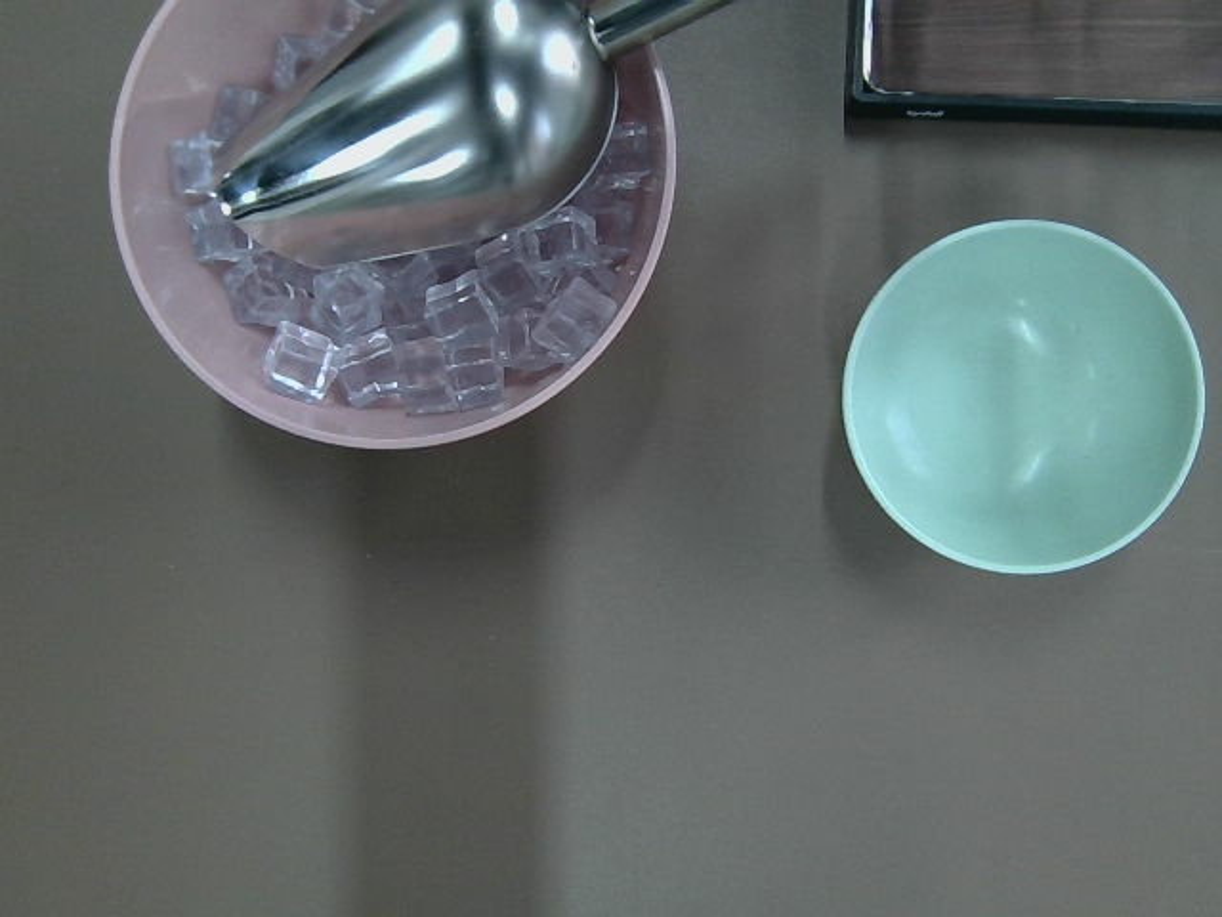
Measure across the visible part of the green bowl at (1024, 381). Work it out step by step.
Real size ≈ 13.6 cm
Edges: (1023, 220), (1023, 572)
Apparent size = 572 - 220 = 352 px
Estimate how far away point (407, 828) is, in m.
0.398
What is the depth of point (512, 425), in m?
0.402
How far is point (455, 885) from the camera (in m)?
0.397
